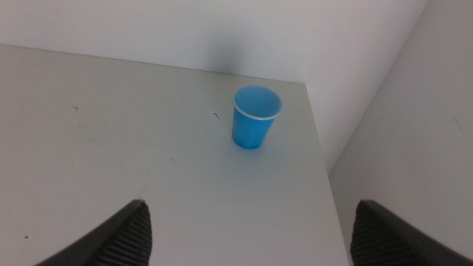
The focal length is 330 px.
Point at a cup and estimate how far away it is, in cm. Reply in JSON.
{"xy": [256, 102], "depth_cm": 49.9}
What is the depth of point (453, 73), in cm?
47.6
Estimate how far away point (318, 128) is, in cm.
75.3
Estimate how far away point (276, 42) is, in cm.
59.1
